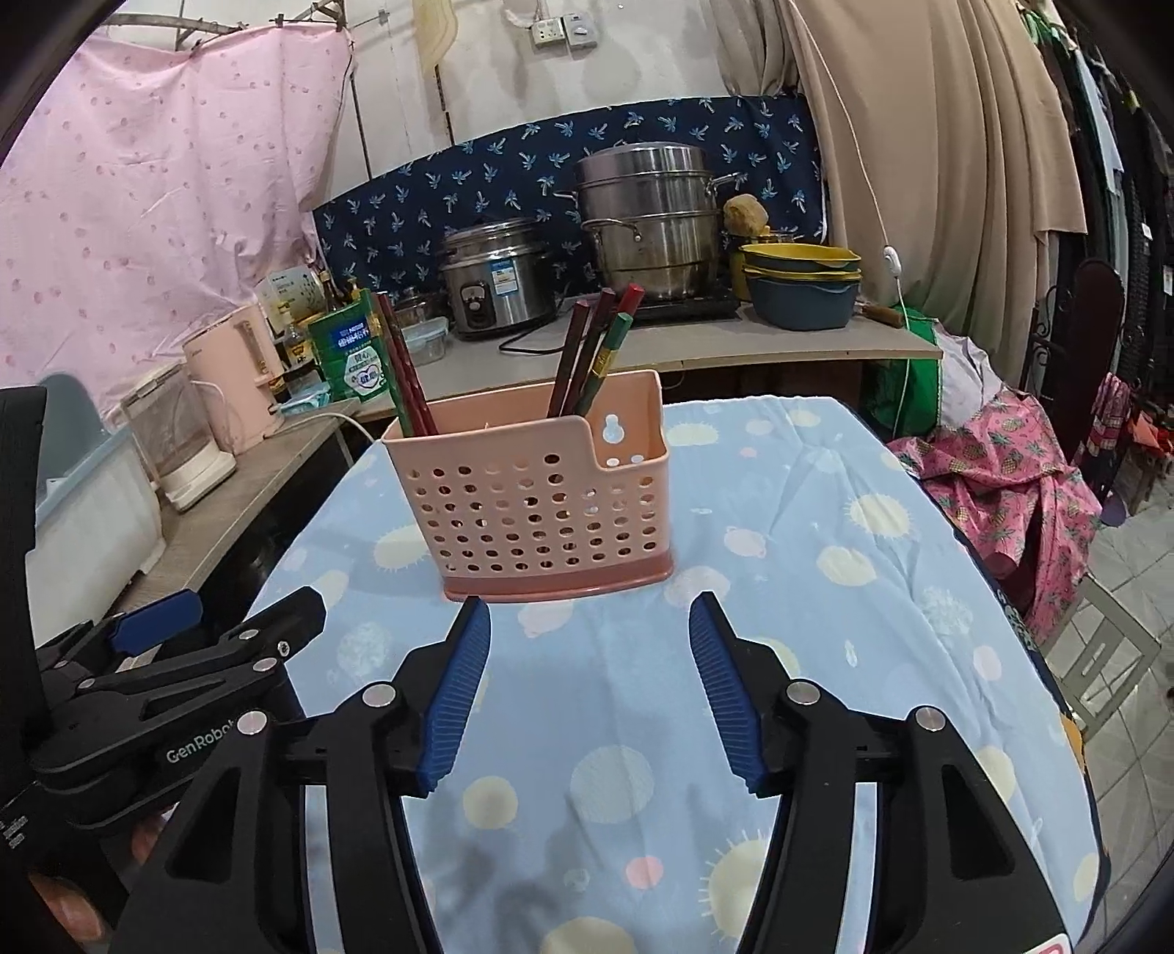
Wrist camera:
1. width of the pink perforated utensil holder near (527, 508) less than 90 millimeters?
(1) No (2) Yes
(1) No
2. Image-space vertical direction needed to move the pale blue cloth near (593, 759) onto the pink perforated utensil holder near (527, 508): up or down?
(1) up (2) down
(1) up
